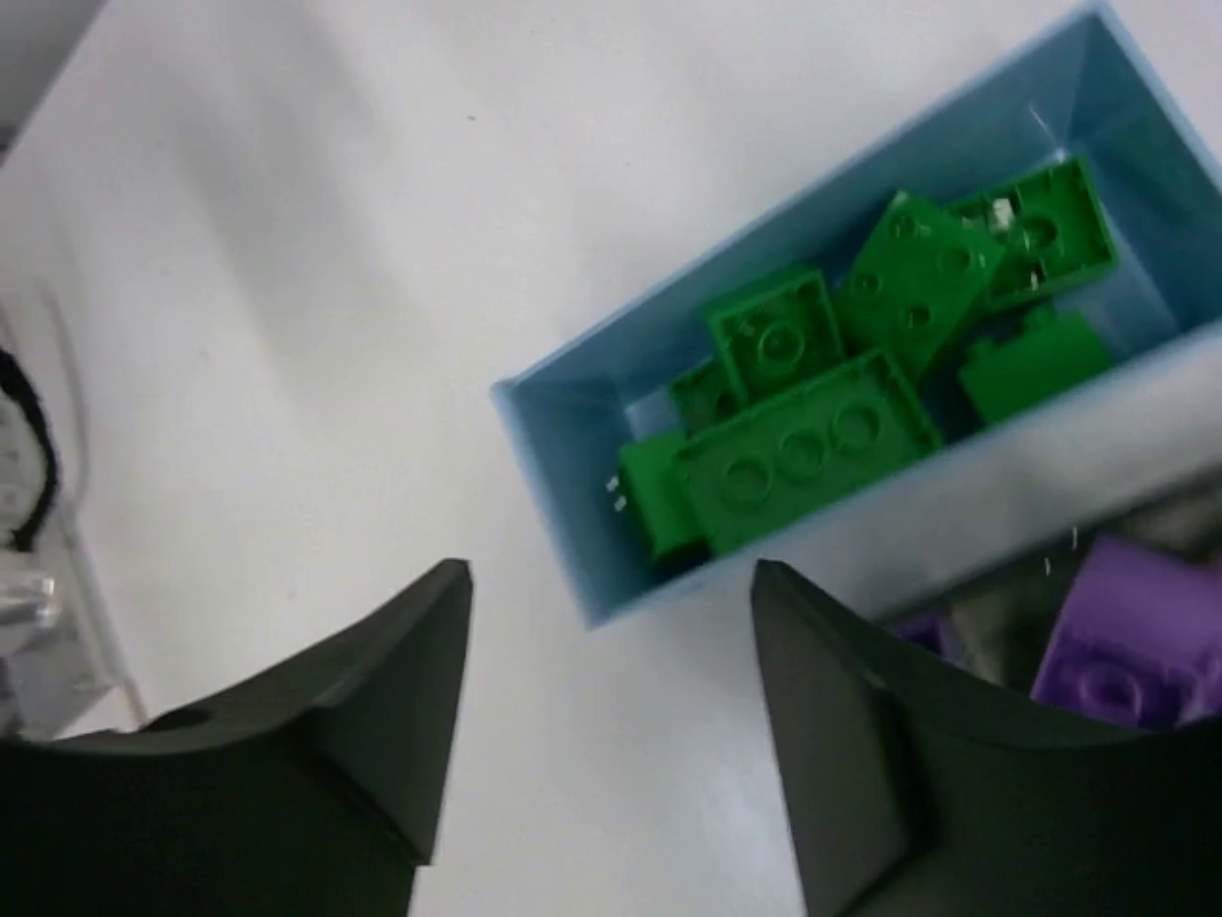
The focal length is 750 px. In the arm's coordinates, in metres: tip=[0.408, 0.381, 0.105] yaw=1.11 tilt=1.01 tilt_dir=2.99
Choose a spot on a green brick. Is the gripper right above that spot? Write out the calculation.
Green brick: pixel (1051, 224)
Where the gripper would land: (694, 565)
Offset right in the image ≈ 0.088 m
Offset up in the image ≈ 0.088 m
Image right, in the arm's axes = (cos(yaw), sin(yaw)) = (cos(1.11), sin(1.11)) = (0.445, 0.896)
Image up, in the arm's axes = (-sin(yaw), cos(yaw)) = (-0.896, 0.445)
Move = offset right × image right + offset up × image up = 0.088 × (0.445, 0.896) + 0.088 × (-0.896, 0.445) = (-0.040, 0.118) m
Goal = tip + move = (0.408, 0.381) + (-0.040, 0.118) = (0.368, 0.499) m
Length of the move = √((-0.040)² + 0.118²) = 0.125 m
Lined up (within 0.02 m)? 0.125 ≥ 0.02, so no
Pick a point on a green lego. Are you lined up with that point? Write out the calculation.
Green lego: pixel (846, 428)
Where the gripper would land: (694, 565)
Offset right in the image ≈ 0.036 m
Offset up in the image ≈ 0.035 m
Image right, in the arm's axes = (cos(yaw), sin(yaw)) = (cos(1.11), sin(1.11)) = (0.445, 0.896)
Image up, in the arm's axes = (-sin(yaw), cos(yaw)) = (-0.896, 0.445)
Move = offset right × image right + offset up × image up = 0.036 × (0.445, 0.896) + 0.035 × (-0.896, 0.445) = (-0.015, 0.048) m
Goal = tip + move = (0.408, 0.381) + (-0.015, 0.048) = (0.393, 0.429) m
Length of the move = √((-0.015)² + 0.048²) = 0.050 m
Lined up (within 0.02 m)? 0.050 ≥ 0.02, so no
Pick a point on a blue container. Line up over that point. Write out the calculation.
Blue container: pixel (1079, 94)
Where the gripper would land: (694, 565)
Offset right in the image ≈ 0.094 m
Offset up in the image ≈ 0.112 m
Image right, in the arm's axes = (cos(yaw), sin(yaw)) = (cos(1.11), sin(1.11)) = (0.445, 0.896)
Image up, in the arm's axes = (-sin(yaw), cos(yaw)) = (-0.896, 0.445)
Move = offset right × image right + offset up × image up = 0.094 × (0.445, 0.896) + 0.112 × (-0.896, 0.445) = (-0.059, 0.134) m
Goal = tip + move = (0.408, 0.381) + (-0.059, 0.134) = (0.349, 0.515) m
Length of the move = √((-0.059)² + 0.134²) = 0.146 m
Lined up already (within 0.02 m)? 0.146 ≥ 0.02, so no
